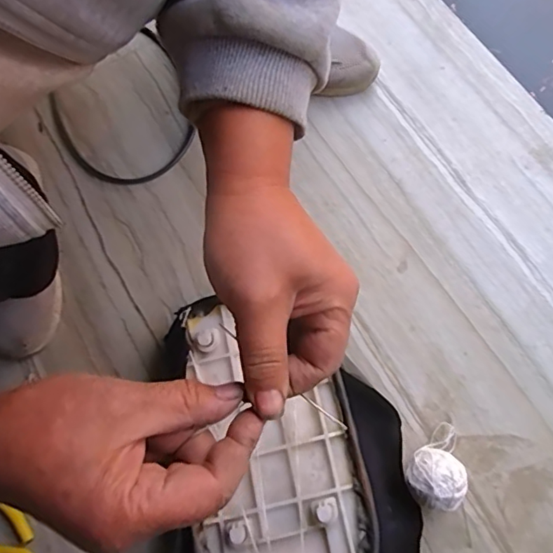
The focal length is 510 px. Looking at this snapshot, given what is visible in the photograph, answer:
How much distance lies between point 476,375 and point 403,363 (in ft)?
0.243

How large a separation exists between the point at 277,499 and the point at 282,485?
0.46 inches

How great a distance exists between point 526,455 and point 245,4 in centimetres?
46.4

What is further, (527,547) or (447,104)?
(447,104)

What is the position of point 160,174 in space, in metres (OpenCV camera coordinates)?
(-0.135, -0.122, 0.598)

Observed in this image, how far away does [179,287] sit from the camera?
561mm

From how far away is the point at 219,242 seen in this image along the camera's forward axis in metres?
0.244

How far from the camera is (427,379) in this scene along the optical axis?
1.668 ft

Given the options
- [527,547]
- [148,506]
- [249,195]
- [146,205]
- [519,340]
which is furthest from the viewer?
[146,205]

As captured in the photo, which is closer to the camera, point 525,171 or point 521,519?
point 521,519

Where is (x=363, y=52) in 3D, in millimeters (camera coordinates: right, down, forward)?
(104, -267, 579)

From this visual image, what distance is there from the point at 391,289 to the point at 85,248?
34.5 centimetres

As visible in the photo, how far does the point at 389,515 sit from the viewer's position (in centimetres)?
46.4

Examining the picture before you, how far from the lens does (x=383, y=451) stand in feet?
1.597

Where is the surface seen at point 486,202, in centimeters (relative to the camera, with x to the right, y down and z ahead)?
(23.8, -8.5, 55.3)

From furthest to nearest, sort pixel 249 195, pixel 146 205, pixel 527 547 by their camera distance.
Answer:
pixel 146 205, pixel 527 547, pixel 249 195

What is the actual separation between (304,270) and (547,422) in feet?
1.244

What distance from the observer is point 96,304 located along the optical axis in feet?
1.851

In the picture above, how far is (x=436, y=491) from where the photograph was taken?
0.437m

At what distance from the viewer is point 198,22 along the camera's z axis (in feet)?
0.810

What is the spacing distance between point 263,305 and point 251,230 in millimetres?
36

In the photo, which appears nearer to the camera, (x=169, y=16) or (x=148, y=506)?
(x=148, y=506)

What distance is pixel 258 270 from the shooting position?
23.7 cm
